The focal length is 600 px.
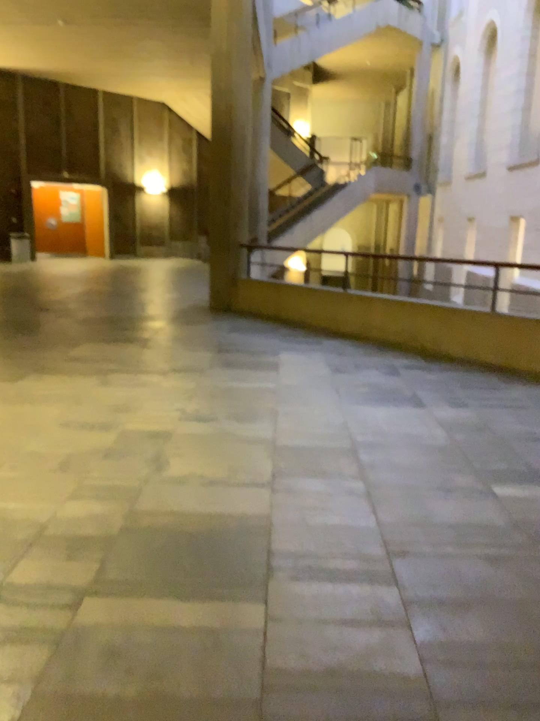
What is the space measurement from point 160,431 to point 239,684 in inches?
79.7

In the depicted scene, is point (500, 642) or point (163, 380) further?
point (163, 380)

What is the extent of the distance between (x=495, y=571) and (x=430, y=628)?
469mm

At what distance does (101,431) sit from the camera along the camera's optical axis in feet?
11.5

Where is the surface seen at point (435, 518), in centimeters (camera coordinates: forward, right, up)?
(258, 71, -71)

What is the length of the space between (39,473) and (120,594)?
1144 mm

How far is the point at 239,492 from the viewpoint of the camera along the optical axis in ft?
9.07

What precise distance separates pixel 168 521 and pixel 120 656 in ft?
2.60

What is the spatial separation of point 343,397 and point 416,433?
808 millimetres

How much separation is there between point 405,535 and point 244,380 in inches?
95.3

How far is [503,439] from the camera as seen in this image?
362cm

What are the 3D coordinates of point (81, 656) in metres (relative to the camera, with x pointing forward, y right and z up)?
(1.70, -0.53, -0.85)

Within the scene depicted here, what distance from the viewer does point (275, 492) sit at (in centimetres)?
278

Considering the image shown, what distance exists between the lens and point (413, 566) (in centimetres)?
221

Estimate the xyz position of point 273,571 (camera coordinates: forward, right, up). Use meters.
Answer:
(2.14, 0.01, -0.78)

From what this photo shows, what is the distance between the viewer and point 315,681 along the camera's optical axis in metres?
1.64

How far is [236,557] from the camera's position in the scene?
2.23 metres

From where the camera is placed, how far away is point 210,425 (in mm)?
3645

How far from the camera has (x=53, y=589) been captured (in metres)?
2.02
